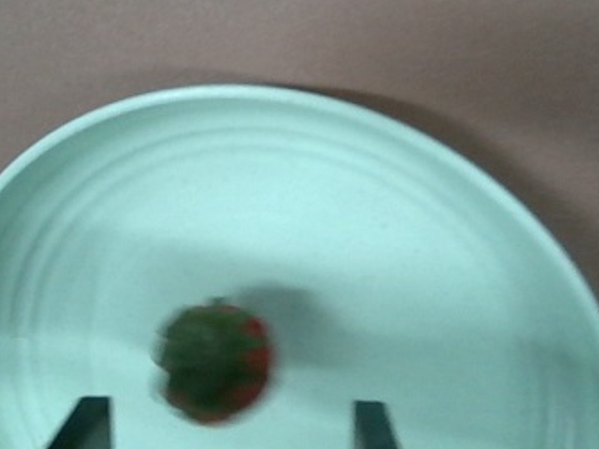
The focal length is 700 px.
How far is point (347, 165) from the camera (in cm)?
18.3
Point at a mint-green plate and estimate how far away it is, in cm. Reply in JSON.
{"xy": [408, 288], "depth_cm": 19.2}
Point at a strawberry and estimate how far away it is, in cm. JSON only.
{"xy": [215, 358], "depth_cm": 18.5}
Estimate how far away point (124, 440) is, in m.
0.229
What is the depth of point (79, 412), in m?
0.148
